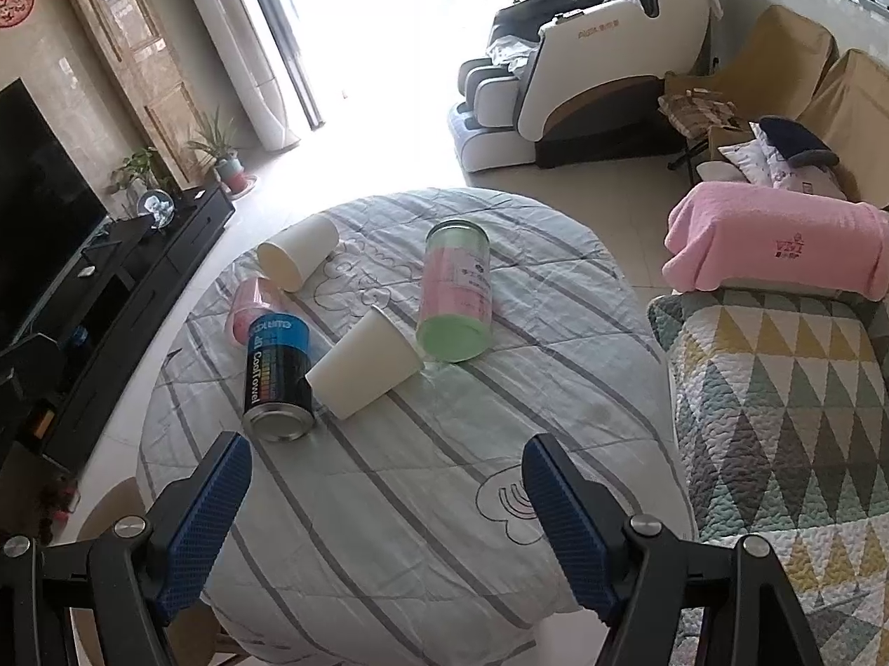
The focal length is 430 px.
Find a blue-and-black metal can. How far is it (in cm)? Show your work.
Location: (277, 390)
Edge pixels: (245, 376), (304, 376)
Span in pixels = 304 - 245 = 59 px
Physical span ≈ 5.3 cm
Depth = focal length × physical span / span in pixels = 430 × 5.3 / 59 = 38.6 cm
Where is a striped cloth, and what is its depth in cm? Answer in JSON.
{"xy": [386, 542], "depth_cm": 30.3}
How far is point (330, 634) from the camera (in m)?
0.267
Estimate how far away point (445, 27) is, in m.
2.351
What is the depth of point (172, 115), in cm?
200.1
